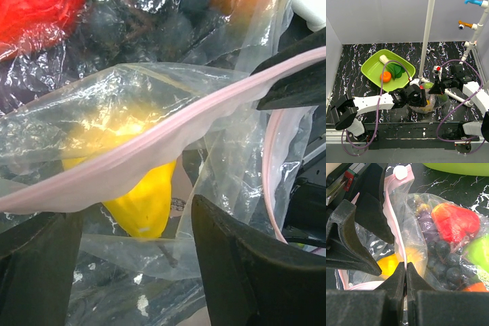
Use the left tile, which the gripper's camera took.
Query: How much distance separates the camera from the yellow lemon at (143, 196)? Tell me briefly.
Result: About 6.4 inches from the camera.
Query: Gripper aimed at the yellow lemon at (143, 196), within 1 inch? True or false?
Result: True.
